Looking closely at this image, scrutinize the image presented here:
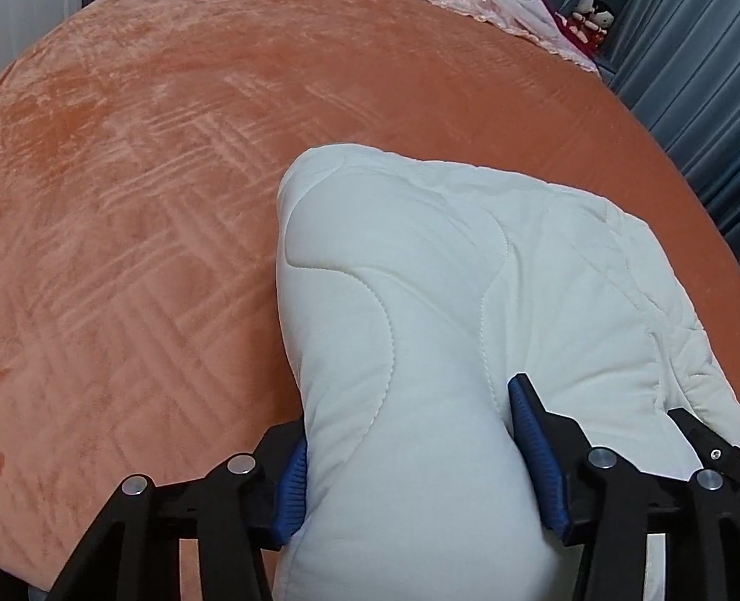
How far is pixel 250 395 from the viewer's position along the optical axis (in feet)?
0.846

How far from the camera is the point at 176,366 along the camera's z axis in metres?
0.254

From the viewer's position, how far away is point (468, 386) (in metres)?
0.104

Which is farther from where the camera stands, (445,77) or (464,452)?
(445,77)

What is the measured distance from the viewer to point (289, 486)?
8.0cm

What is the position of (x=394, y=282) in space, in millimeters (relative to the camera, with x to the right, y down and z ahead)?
(8, -6, 130)

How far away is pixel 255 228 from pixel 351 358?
261 millimetres

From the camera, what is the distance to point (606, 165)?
2.105 ft

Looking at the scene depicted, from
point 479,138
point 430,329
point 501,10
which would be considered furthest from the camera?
point 501,10

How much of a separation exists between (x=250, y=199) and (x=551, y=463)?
346 mm

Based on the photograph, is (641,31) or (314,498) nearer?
(314,498)

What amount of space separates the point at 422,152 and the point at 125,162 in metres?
0.360

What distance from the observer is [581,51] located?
1118 millimetres

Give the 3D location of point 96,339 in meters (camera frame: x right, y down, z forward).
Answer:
(-0.212, 0.031, 0.243)

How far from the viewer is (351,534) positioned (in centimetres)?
7.3

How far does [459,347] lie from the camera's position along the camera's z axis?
4.59 inches

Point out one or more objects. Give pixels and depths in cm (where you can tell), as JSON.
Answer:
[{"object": "folded quilt", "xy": [482, 305]}, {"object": "bed", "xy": [169, 161], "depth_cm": 35.5}]
